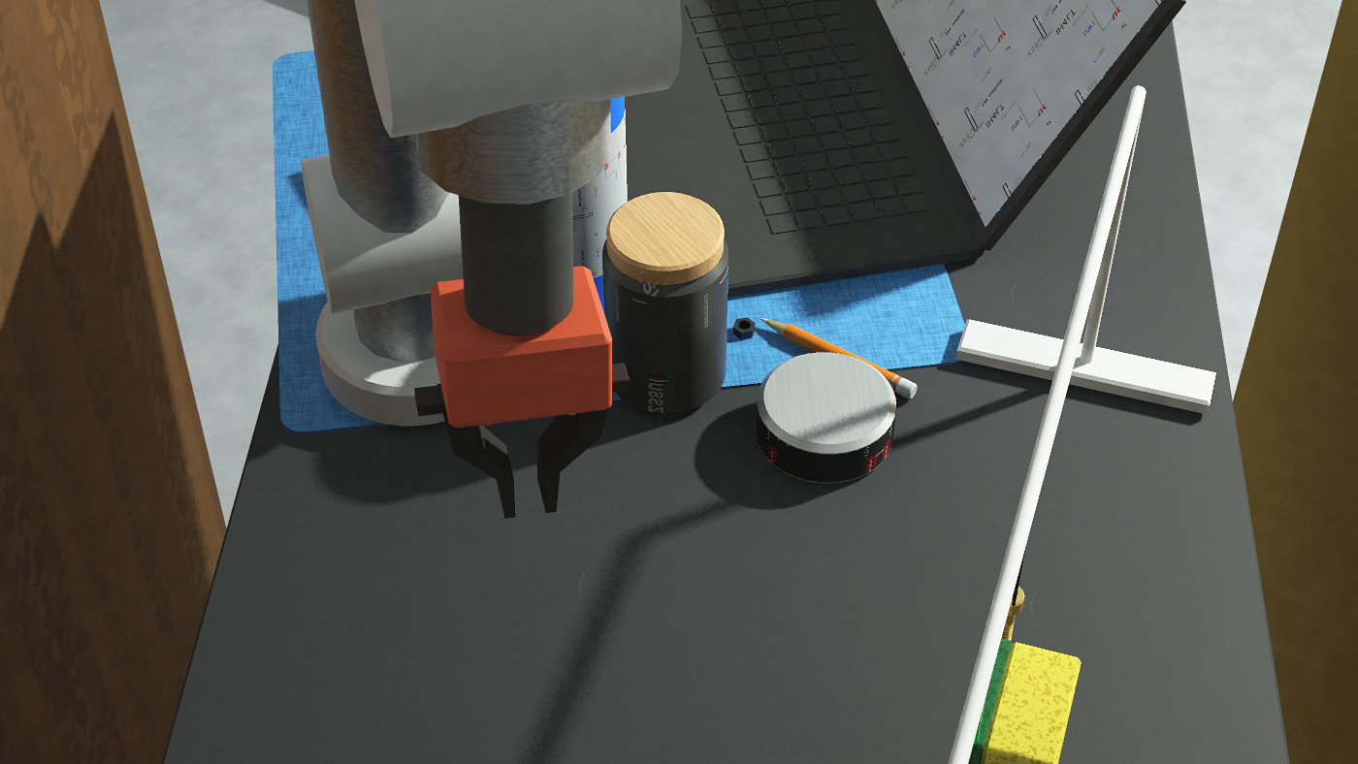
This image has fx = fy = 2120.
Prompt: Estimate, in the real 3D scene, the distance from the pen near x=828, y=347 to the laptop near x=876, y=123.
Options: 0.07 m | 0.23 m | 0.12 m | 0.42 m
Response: 0.23 m

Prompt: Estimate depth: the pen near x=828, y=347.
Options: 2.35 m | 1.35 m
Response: 1.35 m

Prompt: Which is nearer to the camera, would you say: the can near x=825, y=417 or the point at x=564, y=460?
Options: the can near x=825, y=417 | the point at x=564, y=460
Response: the point at x=564, y=460

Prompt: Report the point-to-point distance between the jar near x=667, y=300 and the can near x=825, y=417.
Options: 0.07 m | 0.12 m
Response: 0.12 m

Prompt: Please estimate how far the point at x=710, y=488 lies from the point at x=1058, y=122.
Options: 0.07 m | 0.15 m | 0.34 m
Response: 0.34 m

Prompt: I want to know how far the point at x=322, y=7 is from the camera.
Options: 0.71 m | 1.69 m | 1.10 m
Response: 1.10 m

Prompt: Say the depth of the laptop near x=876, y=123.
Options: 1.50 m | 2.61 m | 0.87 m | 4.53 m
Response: 1.50 m

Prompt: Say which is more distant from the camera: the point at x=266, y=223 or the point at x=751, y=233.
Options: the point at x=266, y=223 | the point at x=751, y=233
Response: the point at x=266, y=223

